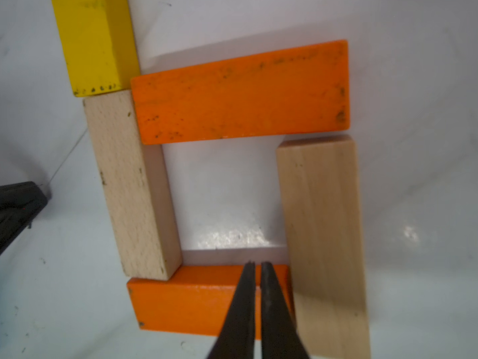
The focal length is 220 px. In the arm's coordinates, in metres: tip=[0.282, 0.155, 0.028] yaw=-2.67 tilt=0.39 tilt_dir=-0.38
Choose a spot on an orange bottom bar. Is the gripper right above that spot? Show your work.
Orange bottom bar: pixel (186, 302)
Where the gripper would land: (267, 250)
Error right in the image ~ -0.040 m
Error up in the image ~ -0.026 m
Image right, in the arm's axes = (cos(yaw), sin(yaw)) = (cos(-2.67), sin(-2.67)) = (-0.891, -0.454)
Image up, in the arm's axes = (-sin(yaw), cos(yaw)) = (0.454, -0.891)
Move = error right * image right + error up * image up = -0.040 * (-0.891, -0.454) + (-0.026) * (0.454, -0.891) = (0.024, 0.041) m
Goal = tip + move = (0.282, 0.155) + (0.024, 0.041) = (0.306, 0.196) m
Length of the move = sqrt(0.024**2 + 0.041**2) = 0.048 m
Lined up (within 0.02 m)? 0.048 >= 0.02, so no
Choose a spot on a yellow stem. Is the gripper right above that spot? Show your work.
Yellow stem: pixel (91, 24)
Where the gripper would land: (267, 250)
Error right in the image ~ -0.075 m
Error up in the image ~ 0.099 m
Image right, in the arm's axes = (cos(yaw), sin(yaw)) = (cos(-2.67), sin(-2.67)) = (-0.891, -0.454)
Image up, in the arm's axes = (-sin(yaw), cos(yaw)) = (0.454, -0.891)
Move = error right * image right + error up * image up = -0.075 * (-0.891, -0.454) + 0.099 * (0.454, -0.891) = (0.112, -0.054) m
Goal = tip + move = (0.282, 0.155) + (0.112, -0.054) = (0.394, 0.101) m
Length of the move = sqrt(0.112**2 + (-0.054)**2) = 0.124 m
Lined up (within 0.02 m)? 0.124 >= 0.02, so no
